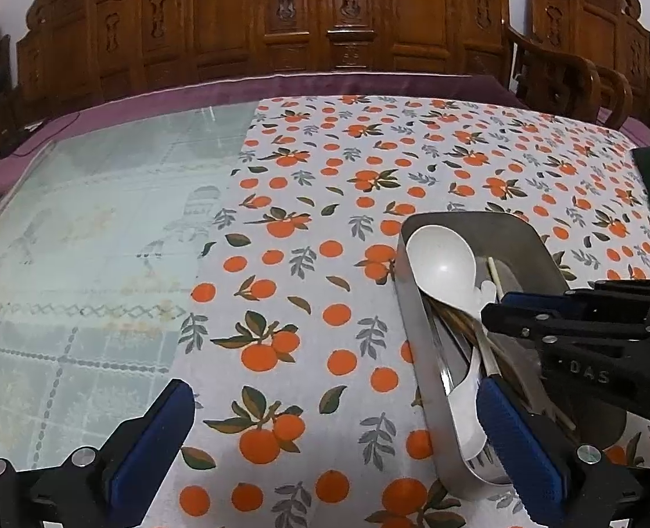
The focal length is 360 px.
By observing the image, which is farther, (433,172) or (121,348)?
(433,172)

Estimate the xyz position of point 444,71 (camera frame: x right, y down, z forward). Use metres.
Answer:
(0.421, -0.698, 1.103)

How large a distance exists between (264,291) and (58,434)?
22.0 cm

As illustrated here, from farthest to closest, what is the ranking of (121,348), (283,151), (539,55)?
(539,55)
(283,151)
(121,348)

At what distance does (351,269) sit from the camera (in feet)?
1.016

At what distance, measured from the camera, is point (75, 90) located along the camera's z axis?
43.68 inches

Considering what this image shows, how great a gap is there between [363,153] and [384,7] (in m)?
0.937

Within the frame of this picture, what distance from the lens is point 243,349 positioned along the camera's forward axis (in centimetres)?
25.7

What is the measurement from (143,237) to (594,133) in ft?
2.764

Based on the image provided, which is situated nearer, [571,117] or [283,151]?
[283,151]

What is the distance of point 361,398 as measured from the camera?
22.7 centimetres

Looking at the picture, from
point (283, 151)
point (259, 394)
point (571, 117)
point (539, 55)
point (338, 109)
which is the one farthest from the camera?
point (539, 55)

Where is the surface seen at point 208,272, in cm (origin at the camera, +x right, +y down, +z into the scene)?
(-10.6, 0.7, 31.3)

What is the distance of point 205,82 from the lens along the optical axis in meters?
1.139

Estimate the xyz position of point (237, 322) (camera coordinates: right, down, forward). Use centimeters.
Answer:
(-6.9, 4.6, 27.4)

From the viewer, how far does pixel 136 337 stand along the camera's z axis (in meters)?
0.271

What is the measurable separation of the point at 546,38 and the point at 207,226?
144.4cm

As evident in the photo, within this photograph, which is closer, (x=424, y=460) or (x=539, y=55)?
(x=424, y=460)

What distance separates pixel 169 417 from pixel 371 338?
0.614 feet

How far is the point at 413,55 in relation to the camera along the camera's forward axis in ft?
3.548

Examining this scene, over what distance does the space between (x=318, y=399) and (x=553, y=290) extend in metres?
0.197

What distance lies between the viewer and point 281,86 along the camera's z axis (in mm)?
993

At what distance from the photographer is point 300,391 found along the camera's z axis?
0.232 meters
